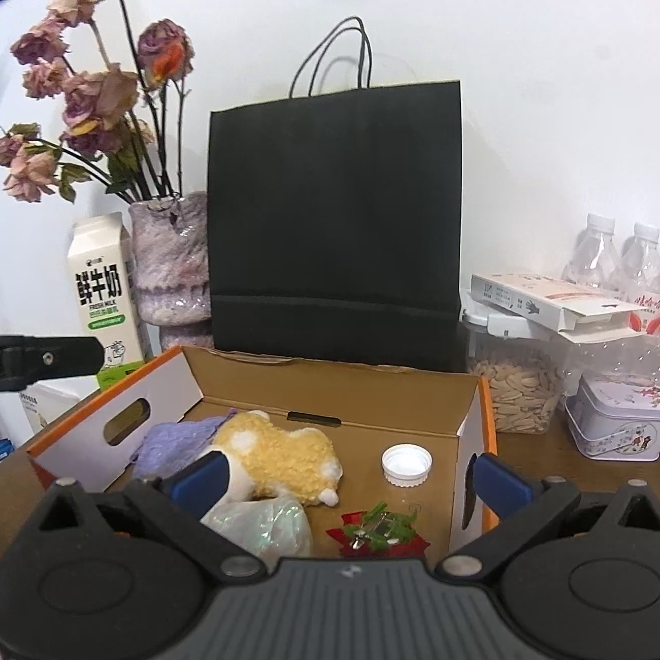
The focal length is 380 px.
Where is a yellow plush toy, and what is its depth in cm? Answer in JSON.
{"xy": [299, 461], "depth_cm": 25.7}
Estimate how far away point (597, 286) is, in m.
0.34
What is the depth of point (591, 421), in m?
0.30
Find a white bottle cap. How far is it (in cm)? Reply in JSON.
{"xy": [406, 464], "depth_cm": 29.9}
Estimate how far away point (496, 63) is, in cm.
29.4
